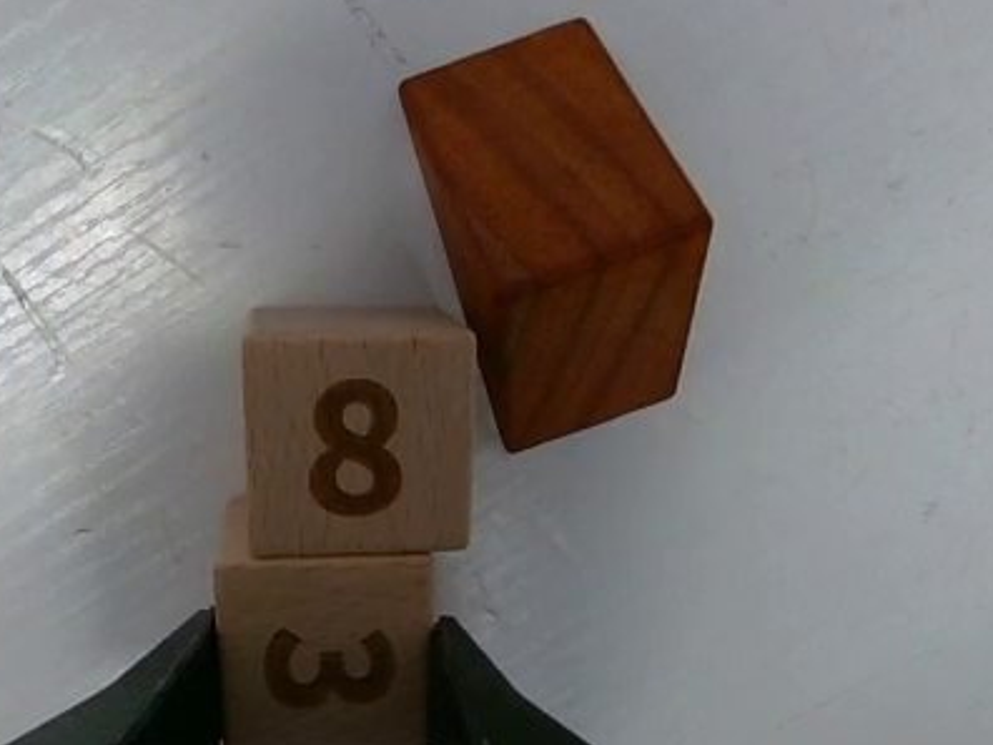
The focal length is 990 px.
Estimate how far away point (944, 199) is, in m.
0.152
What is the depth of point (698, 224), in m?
0.123
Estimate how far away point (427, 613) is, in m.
0.134
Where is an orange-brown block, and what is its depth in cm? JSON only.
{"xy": [552, 221], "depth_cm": 12.5}
